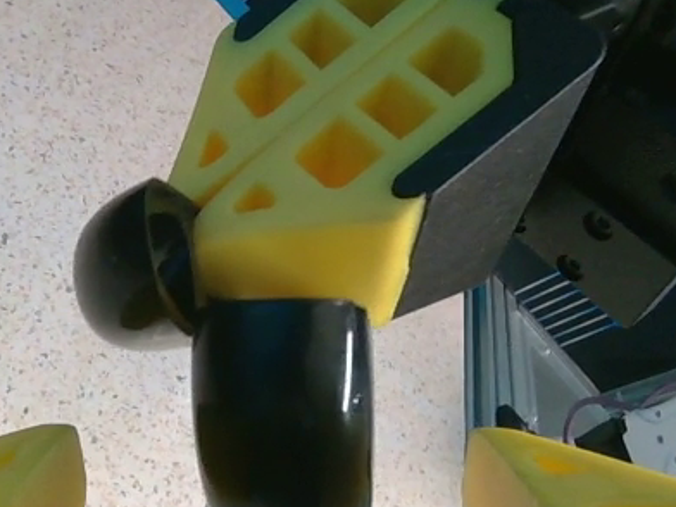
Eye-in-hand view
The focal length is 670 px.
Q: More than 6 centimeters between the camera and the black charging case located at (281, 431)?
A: yes
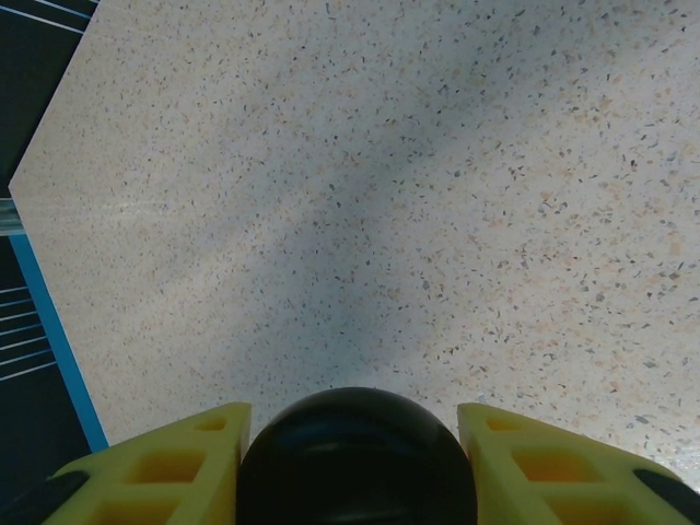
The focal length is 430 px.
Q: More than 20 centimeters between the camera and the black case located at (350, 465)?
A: no
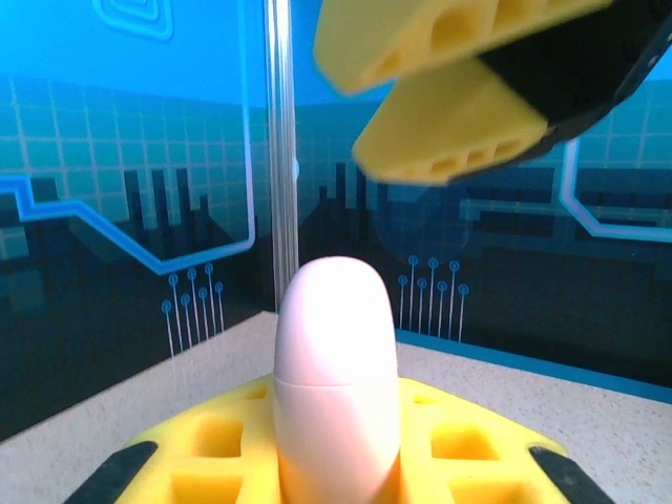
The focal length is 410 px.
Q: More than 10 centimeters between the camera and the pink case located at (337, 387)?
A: no
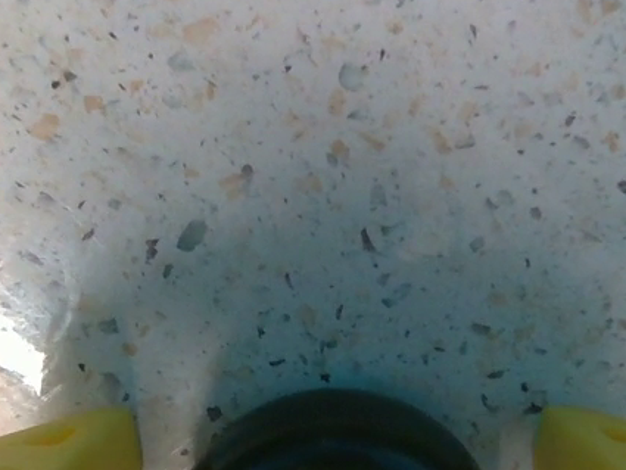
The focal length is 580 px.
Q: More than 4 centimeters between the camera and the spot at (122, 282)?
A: yes
